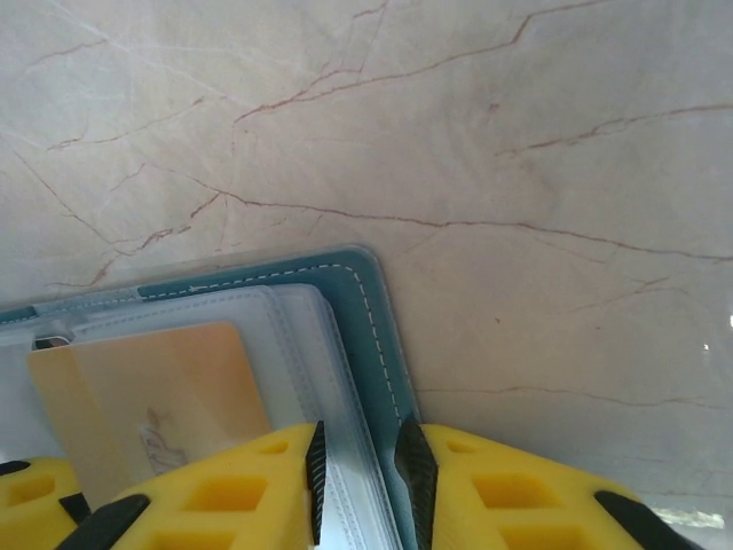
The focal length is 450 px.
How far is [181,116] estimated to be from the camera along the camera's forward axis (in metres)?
0.087

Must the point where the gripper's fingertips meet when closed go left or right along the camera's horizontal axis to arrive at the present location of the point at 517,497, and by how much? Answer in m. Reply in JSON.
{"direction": "right", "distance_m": 0.023}

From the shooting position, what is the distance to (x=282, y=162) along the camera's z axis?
83mm

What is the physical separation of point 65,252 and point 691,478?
0.470ft

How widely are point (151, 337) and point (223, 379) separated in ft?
0.067

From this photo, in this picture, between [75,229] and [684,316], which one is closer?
[684,316]

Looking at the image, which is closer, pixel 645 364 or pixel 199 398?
pixel 645 364

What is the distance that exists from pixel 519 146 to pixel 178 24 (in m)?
0.063

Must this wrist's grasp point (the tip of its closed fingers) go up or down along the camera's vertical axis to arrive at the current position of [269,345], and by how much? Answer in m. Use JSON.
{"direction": "up", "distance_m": 0.021}

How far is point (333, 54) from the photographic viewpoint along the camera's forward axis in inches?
2.85

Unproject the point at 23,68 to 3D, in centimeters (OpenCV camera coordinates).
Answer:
(-7.3, -4.5, 9.7)

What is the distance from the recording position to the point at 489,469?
0.069 meters

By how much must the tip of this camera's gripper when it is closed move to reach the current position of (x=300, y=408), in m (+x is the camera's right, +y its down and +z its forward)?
(-0.014, -0.007, 0.003)

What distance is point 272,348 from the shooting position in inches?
3.70

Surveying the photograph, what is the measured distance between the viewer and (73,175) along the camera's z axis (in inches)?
4.06

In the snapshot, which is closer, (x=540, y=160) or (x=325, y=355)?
(x=540, y=160)

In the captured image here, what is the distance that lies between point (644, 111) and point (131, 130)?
0.092m

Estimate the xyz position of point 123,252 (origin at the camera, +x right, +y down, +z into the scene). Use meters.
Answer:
(-0.056, -0.006, 0.106)

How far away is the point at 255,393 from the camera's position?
98 mm

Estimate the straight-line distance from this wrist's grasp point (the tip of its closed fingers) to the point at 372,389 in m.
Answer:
0.012

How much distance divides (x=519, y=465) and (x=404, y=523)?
0.140ft

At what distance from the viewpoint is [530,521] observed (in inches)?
2.22

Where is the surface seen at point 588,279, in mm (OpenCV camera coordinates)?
(36, 0, 71)

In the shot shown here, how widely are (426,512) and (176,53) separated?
0.093m

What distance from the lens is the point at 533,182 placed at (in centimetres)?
6.9
